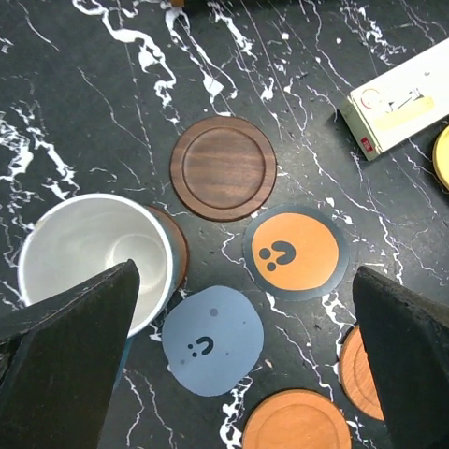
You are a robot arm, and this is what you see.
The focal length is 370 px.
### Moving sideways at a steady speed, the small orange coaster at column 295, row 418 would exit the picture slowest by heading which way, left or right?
left

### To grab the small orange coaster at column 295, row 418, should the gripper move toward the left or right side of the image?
right

